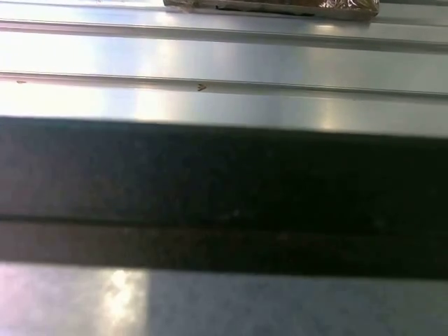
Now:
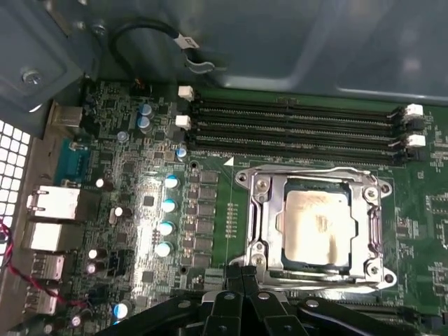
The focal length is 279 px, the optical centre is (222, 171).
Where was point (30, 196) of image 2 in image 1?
out of view
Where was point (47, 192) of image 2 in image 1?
out of view
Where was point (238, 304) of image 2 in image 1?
on the gripper
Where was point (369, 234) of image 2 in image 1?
out of view
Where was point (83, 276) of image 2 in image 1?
out of view
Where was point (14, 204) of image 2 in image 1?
out of view
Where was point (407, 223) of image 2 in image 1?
out of view
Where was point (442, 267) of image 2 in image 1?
out of view
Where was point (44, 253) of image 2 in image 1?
out of view
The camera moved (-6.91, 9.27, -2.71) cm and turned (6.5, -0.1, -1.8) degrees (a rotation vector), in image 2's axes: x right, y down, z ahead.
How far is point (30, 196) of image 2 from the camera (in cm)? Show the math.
In image 1: out of view, so can't triangulate
Estimated depth ~ 14.7 cm
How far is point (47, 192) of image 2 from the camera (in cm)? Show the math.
In image 1: out of view, so can't triangulate
Estimated depth ~ 14.8 cm
